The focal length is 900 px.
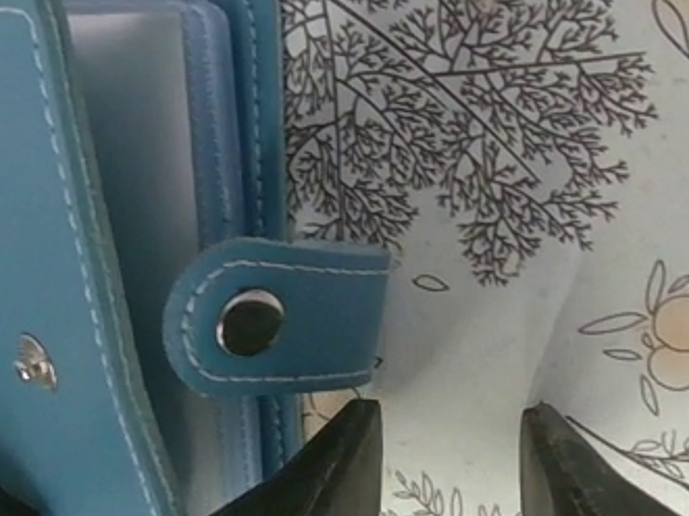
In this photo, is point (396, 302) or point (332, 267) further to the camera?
point (396, 302)

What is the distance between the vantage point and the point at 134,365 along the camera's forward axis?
0.120 m

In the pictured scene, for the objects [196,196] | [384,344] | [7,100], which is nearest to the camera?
[7,100]

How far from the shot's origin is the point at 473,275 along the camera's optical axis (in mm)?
143

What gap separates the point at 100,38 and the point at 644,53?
0.075 metres

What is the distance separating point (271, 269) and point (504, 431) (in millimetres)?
55

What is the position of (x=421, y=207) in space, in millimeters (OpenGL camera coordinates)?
(12, 8, -142)

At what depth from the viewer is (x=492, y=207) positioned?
0.139 m

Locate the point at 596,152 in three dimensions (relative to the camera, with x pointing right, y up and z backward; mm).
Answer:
(38, 16, -131)

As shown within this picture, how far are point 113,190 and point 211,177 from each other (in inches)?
0.54

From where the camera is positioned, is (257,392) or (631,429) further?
(631,429)

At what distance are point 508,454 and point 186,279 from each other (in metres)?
0.066

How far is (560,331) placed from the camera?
0.141 metres

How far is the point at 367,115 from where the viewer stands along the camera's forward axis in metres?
0.141

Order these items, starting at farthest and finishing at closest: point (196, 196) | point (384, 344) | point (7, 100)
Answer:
point (384, 344), point (196, 196), point (7, 100)

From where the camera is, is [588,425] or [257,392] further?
[588,425]

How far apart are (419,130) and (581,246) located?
0.101ft

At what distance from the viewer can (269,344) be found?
12.1 cm

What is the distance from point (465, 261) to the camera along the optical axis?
0.468 feet

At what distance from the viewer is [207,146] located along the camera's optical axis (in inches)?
5.19

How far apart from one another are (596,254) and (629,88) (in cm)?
2.6

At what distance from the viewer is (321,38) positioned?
13.9 cm

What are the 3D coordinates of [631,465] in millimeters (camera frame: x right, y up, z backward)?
(48, -35, -144)
